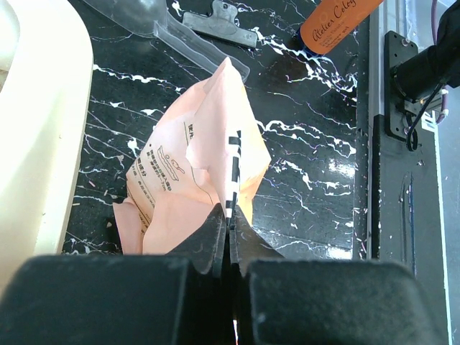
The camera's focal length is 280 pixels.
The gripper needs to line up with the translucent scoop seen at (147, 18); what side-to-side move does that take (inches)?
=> Left by 3.5 inches
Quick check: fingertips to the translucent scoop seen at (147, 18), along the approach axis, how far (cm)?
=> 24.2 centimetres
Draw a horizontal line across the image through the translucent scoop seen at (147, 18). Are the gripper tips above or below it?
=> Below
